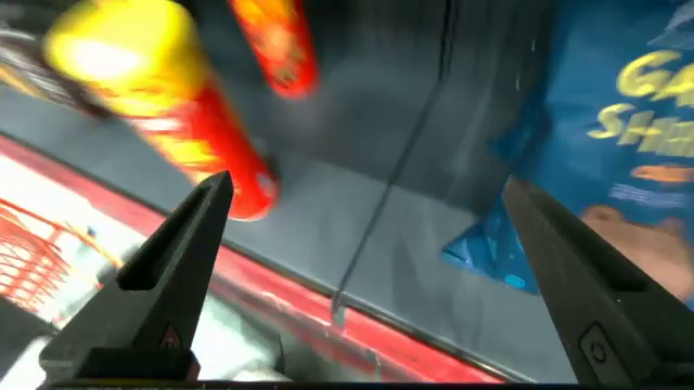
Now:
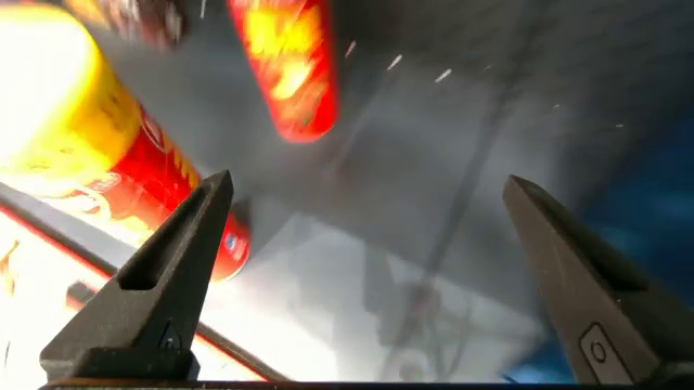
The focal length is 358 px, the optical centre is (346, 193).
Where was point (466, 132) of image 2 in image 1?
[426, 66]
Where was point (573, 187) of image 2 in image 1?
[516, 103]
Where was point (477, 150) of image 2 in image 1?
[437, 80]
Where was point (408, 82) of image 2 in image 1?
[372, 25]
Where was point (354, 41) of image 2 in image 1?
out of view
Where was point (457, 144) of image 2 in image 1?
[419, 77]
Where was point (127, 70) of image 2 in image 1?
hidden
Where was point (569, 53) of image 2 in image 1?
out of view
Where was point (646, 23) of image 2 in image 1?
out of view
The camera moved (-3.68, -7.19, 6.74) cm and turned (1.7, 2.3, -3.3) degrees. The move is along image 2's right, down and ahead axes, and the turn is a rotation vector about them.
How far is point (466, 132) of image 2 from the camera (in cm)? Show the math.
Same point in image 1: (426, 66)
Lens distortion: small
Corrected for the turn = (426, 66) rotated by (-1.7, -2.3, 3.3) degrees = (417, 83)
Parallax in x = 417 - 466 = -49 px
Pixels from centre = 417 - 346 = 71 px
Depth = (focal length * move right - pixels from centre * move ahead) / parallax = (358 * (-3.68) - 71 * 6.74) / (-49) = (-1317.44 - 478.54) / (-49) = -1795.98 / (-49) = 36.7 cm
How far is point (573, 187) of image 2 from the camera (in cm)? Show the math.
Same point in image 1: (516, 103)
Lens distortion: small
Corrected for the turn = (516, 103) rotated by (-1.7, -2.3, 3.3) degrees = (502, 125)
Parallax in x = 502 - 573 = -71 px
Pixels from centre = 502 - 346 = 156 px
Depth = (focal length * move right - pixels from centre * move ahead) / parallax = (358 * (-3.68) - 156 * 6.74) / (-71) = (-1317.44 - 1051.44) / (-71) = -2368.88 / (-71) = 33.4 cm
